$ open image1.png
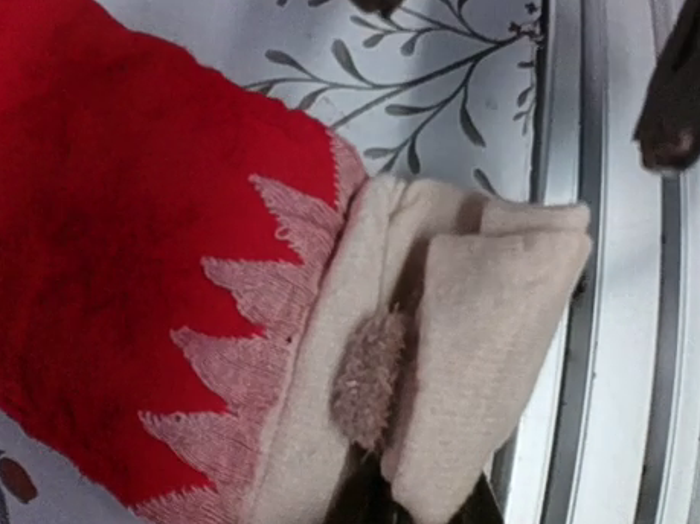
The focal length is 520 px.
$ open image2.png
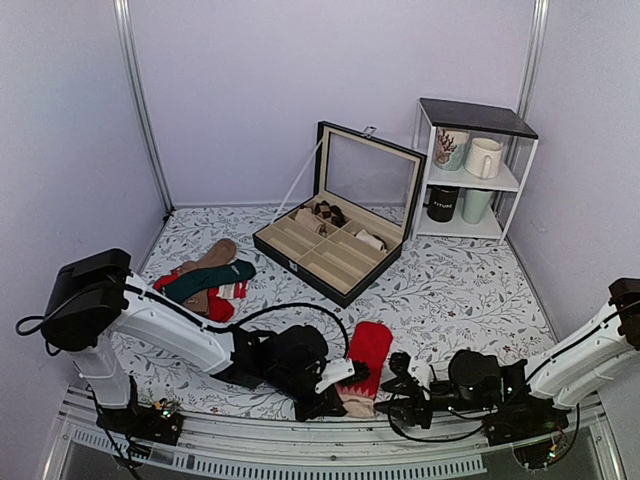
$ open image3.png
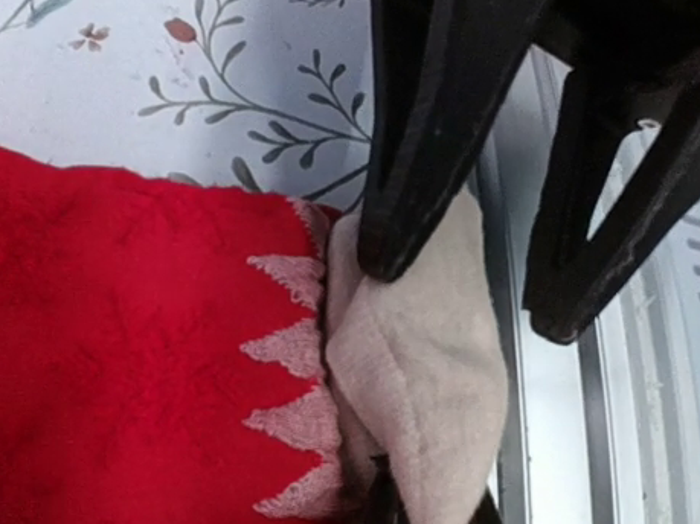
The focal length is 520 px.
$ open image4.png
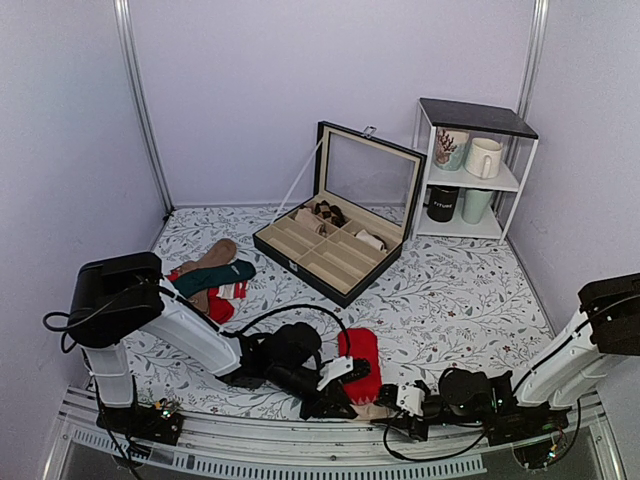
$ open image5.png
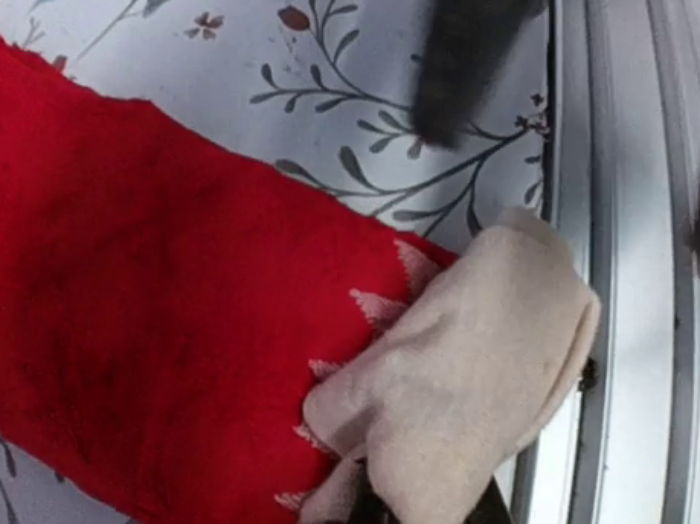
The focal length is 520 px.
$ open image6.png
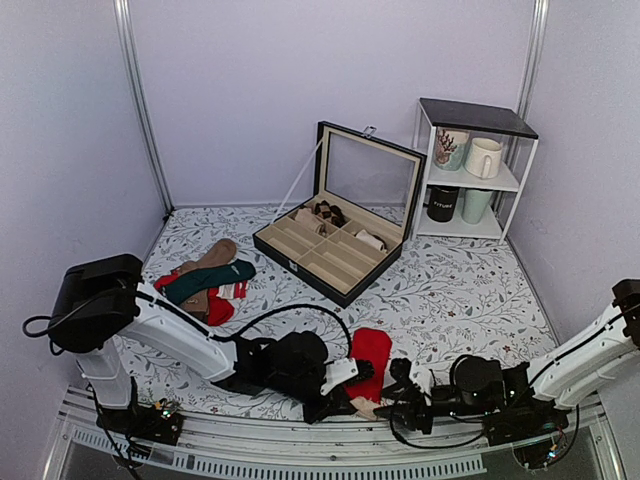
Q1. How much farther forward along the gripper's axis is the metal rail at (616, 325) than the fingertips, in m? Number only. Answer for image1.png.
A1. 0.038

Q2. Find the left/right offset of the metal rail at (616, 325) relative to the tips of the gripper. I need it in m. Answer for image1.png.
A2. right by 0.047

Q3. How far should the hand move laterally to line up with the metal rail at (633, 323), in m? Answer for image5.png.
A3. right by 0.053

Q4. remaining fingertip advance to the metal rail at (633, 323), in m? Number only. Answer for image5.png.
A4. 0.042

